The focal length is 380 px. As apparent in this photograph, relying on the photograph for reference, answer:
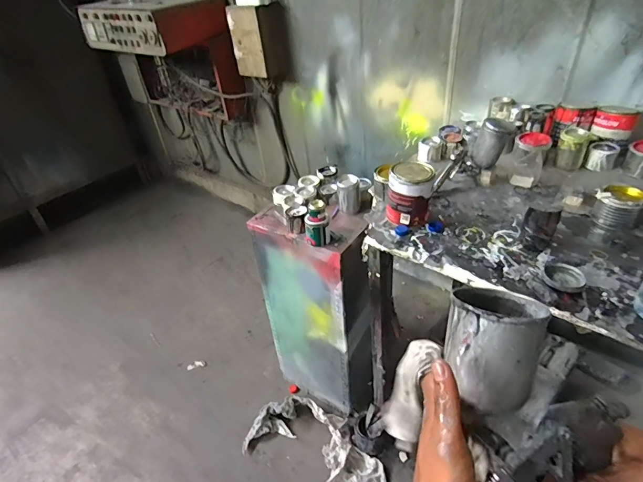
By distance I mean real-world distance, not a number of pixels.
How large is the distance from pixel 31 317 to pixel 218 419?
1411mm

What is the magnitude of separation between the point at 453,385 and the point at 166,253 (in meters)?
2.601

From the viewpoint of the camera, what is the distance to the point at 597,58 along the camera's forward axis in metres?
1.171

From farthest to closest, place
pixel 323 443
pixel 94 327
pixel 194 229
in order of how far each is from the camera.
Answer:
pixel 194 229 > pixel 94 327 > pixel 323 443

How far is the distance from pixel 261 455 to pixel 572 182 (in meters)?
1.424

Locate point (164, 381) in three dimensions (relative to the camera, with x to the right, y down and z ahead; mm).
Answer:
(-730, 654, 1784)

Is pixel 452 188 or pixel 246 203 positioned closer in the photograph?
pixel 452 188

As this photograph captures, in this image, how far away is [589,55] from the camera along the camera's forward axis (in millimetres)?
1176

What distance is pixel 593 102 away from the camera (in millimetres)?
1241

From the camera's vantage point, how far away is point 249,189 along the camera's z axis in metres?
2.812

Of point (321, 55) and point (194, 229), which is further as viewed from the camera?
point (194, 229)

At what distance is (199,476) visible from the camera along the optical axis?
4.712 feet

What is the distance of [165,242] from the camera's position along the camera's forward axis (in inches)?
106.42

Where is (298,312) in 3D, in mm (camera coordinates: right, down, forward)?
(-81, 253, 1354)

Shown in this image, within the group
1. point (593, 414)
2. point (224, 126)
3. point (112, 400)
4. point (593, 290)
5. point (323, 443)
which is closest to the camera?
point (593, 414)

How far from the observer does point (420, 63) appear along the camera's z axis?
1499 mm

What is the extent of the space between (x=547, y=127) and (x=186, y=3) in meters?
1.625

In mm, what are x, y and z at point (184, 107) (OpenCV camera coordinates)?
(-881, -857, 2466)

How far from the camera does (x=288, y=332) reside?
147.1cm

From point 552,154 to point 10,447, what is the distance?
93.98 inches

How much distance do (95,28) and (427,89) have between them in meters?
1.751

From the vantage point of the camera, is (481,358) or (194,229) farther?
(194,229)

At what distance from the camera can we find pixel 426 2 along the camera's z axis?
4.552 feet
